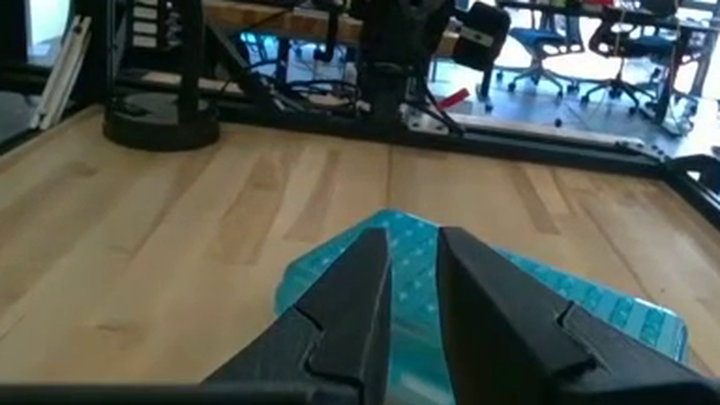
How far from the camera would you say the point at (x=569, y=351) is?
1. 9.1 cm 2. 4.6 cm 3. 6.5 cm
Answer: 3
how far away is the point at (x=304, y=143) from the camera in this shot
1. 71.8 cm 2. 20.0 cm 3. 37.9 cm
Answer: 1
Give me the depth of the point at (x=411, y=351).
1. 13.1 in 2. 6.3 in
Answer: 1
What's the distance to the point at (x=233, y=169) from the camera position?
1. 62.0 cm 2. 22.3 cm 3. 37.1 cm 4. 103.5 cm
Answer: 1
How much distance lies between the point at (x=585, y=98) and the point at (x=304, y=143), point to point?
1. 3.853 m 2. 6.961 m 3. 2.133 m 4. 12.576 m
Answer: 1
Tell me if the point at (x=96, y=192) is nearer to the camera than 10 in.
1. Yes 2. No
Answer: 2
